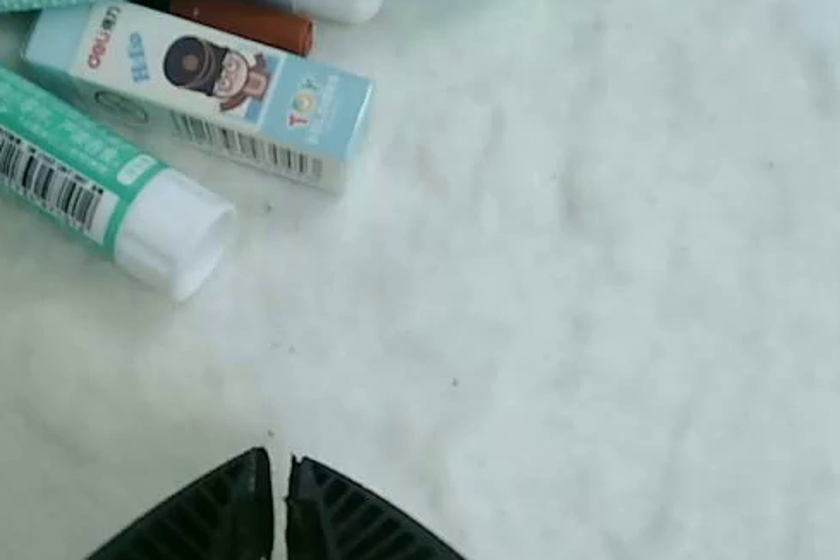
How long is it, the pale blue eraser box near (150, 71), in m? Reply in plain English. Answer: Taking its longest dimension, the pale blue eraser box near (150, 71) measures about 0.070 meters.
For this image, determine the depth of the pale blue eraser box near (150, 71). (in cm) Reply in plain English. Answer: From the viewpoint of this photo, the pale blue eraser box near (150, 71) is 15.3 centimeters away.
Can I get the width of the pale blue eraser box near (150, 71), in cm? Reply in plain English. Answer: For the pale blue eraser box near (150, 71), the width is 2.2 centimeters.
